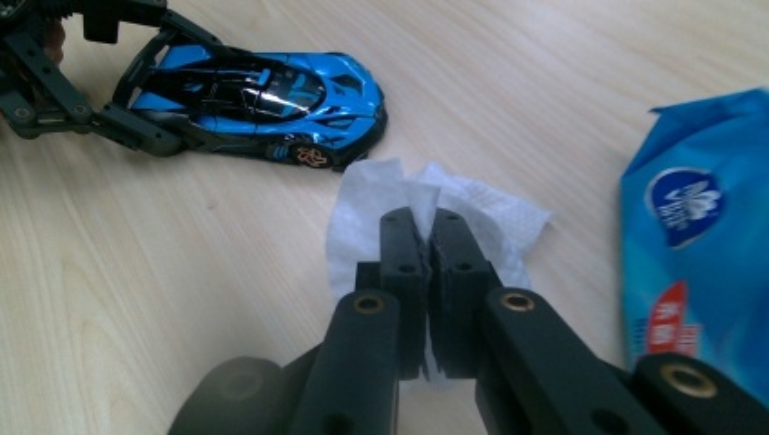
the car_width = 6.0 cm
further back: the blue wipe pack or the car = The car
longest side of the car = 14.9 cm
